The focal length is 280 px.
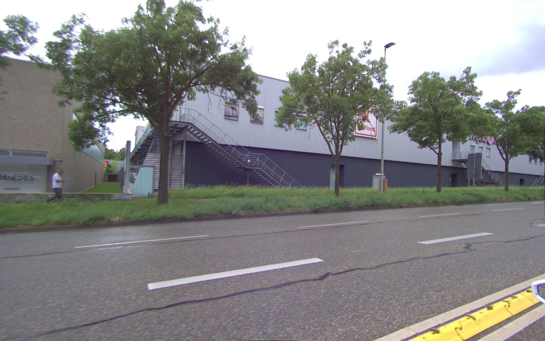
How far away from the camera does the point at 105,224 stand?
922 cm

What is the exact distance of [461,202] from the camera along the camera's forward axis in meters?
18.3

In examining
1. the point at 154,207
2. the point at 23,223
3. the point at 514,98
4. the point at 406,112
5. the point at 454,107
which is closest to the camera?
the point at 23,223

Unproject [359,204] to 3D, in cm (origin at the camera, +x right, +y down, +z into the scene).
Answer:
(450, 161, 1475)

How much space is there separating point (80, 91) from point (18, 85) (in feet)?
56.8

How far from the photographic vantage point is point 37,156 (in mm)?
20100

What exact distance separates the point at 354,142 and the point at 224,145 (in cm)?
1643

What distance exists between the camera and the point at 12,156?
1946 cm

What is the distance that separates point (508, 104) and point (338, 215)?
24.8 m

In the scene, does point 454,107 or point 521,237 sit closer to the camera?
point 521,237

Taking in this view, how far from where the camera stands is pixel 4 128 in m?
20.6

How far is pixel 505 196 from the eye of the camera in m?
22.0

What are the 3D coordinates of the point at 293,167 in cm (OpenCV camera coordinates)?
(198, -55, 2981)

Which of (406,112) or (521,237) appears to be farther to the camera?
(406,112)

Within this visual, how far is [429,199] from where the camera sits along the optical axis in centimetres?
1736

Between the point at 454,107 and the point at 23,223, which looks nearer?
the point at 23,223

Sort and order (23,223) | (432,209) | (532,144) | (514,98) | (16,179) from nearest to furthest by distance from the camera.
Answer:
(23,223), (432,209), (16,179), (514,98), (532,144)

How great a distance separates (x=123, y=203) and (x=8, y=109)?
1714cm

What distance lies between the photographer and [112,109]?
43.3ft

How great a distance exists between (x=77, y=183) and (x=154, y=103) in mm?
28003

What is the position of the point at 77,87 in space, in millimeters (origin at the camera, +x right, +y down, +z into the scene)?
(-6729, -2774, 9552)

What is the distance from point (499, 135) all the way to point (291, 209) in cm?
2243

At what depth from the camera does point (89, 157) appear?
1835 inches
